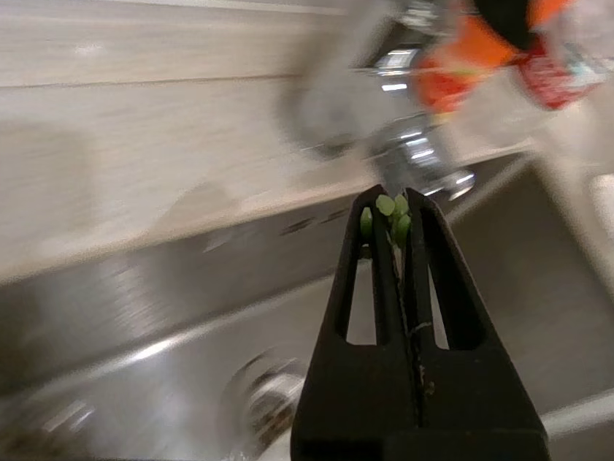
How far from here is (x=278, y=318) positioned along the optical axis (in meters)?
0.48

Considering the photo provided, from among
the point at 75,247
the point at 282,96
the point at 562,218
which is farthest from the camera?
the point at 562,218

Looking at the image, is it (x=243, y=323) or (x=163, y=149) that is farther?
(x=243, y=323)

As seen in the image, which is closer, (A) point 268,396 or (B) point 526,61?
(B) point 526,61

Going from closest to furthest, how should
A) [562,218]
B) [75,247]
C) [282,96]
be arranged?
[75,247]
[282,96]
[562,218]

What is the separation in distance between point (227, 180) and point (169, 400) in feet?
0.82

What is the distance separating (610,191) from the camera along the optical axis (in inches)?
17.74

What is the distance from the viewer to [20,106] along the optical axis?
219mm

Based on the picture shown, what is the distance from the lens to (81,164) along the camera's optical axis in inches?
8.80

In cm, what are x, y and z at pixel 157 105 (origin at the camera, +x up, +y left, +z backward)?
(6.5, 7.6, -24.8)

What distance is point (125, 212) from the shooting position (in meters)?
0.23

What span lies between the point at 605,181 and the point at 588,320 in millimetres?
145

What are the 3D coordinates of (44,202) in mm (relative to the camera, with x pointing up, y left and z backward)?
(12, 112, -211)

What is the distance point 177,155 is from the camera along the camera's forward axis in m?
0.25

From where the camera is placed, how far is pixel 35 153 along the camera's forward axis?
0.707ft

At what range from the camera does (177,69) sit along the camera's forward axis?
0.24 metres

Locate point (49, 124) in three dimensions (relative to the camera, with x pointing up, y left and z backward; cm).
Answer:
(4.8, 11.6, -22.2)

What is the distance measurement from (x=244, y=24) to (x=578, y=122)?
15.73 inches

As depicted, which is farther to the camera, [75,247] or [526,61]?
[526,61]

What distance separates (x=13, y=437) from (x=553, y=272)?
1.569 ft

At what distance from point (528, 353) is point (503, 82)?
29.7 cm

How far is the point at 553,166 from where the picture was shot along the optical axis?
16.92 inches

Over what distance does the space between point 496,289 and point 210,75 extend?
379 mm
